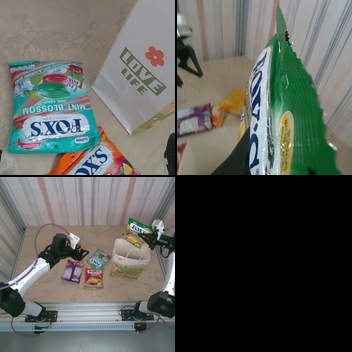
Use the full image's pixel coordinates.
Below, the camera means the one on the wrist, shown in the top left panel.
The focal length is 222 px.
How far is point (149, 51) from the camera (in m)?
0.271
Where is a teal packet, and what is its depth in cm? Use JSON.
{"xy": [49, 109], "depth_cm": 32.6}
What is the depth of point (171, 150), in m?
0.086
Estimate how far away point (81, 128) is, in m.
0.327
